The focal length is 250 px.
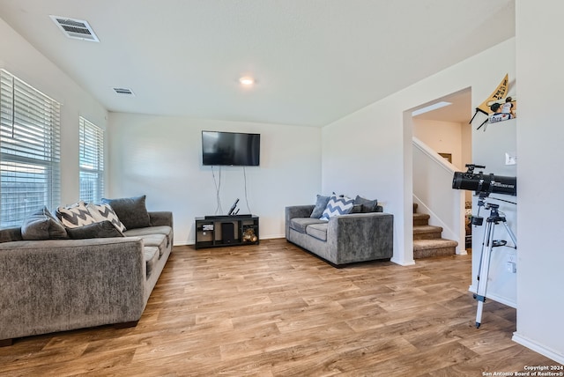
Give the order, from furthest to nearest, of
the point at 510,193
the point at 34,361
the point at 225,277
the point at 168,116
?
the point at 168,116, the point at 225,277, the point at 510,193, the point at 34,361

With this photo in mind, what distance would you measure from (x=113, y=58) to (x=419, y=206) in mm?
4944

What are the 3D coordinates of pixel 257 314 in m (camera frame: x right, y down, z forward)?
(-0.20, 1.04, 2.04)

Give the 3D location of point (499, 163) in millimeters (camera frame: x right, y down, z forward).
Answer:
(1982, -229, 2256)

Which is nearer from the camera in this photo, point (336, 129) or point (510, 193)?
point (510, 193)

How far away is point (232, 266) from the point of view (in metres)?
3.28

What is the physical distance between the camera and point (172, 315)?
79.6 inches

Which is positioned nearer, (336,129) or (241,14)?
(241,14)

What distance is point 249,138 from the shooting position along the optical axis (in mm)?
4648

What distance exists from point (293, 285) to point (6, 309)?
2.19 meters

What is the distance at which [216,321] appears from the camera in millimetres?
1932

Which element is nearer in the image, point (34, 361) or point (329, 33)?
point (34, 361)

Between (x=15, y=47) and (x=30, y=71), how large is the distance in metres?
0.22

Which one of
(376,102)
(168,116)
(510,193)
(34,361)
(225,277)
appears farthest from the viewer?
(168,116)

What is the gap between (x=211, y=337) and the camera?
173 centimetres

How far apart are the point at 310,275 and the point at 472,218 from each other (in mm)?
1720

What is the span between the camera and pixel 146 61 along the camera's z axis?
247 centimetres

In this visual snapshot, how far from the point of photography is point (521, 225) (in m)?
1.65

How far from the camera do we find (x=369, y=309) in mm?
2111

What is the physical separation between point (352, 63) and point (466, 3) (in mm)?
991

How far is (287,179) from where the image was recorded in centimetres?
514

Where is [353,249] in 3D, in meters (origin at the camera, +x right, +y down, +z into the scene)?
(0.94, 0.80, 3.22)

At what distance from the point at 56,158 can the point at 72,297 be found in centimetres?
172
